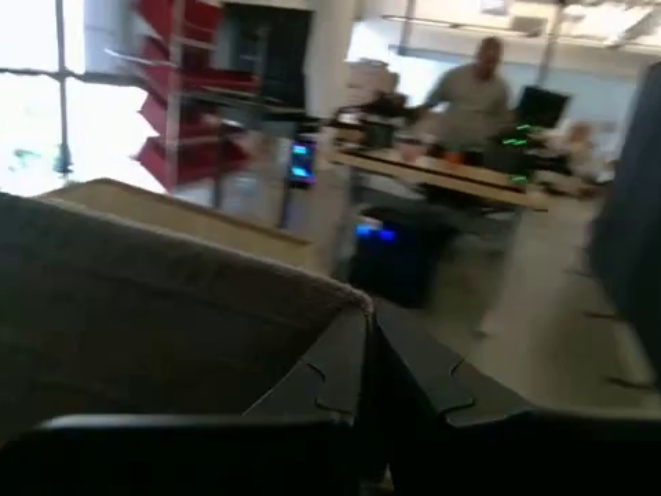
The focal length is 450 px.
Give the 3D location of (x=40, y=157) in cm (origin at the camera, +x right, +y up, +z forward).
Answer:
(-202.0, 62.8, 305.1)

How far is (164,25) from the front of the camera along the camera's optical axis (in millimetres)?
2841

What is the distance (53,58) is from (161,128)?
33.97 inches

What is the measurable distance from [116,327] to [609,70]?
15.404 feet

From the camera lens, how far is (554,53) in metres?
3.887

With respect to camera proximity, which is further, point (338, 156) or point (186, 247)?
point (338, 156)

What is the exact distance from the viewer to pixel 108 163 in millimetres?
3347

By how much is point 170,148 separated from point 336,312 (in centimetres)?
324.2

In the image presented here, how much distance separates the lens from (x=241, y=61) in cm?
223.5

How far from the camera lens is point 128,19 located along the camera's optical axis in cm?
301.3

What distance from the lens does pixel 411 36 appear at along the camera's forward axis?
13.325 ft

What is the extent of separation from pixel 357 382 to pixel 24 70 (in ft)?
12.031

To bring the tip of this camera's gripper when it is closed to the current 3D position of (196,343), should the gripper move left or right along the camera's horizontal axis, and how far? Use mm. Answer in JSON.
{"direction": "left", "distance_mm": 43}

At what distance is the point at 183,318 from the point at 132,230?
0.025 m

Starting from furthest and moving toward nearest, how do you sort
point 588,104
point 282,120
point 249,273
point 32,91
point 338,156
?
point 588,104
point 32,91
point 282,120
point 338,156
point 249,273

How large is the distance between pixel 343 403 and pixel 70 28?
3735 mm

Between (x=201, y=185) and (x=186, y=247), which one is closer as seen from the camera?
(x=186, y=247)

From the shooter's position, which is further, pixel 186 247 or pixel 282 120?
pixel 282 120

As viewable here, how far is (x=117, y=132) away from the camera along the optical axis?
333.0 cm

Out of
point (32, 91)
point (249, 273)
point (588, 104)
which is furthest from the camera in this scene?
point (588, 104)

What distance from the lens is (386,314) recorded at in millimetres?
96

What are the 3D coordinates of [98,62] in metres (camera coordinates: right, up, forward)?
(-1.664, 1.326, 3.146)

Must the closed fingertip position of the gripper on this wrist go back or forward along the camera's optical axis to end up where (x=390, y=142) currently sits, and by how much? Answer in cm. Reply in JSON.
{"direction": "forward", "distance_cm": 161.3}

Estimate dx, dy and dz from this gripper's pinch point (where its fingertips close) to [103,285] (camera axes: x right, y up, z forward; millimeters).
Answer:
(-66, 9, 1)

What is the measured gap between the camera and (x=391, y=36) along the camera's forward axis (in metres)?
4.092

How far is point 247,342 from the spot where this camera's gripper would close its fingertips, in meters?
0.030

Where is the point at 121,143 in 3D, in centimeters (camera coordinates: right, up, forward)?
(-157.6, 78.4, 332.5)
